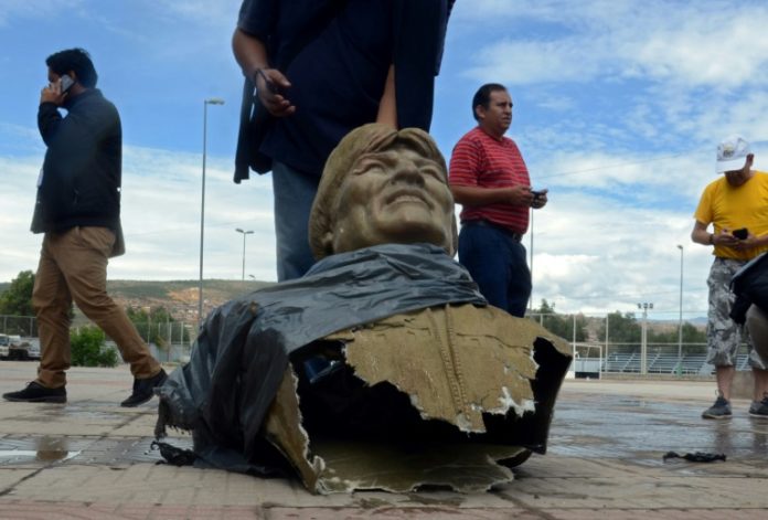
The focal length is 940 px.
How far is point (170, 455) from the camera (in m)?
3.02
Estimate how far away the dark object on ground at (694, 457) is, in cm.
343.2
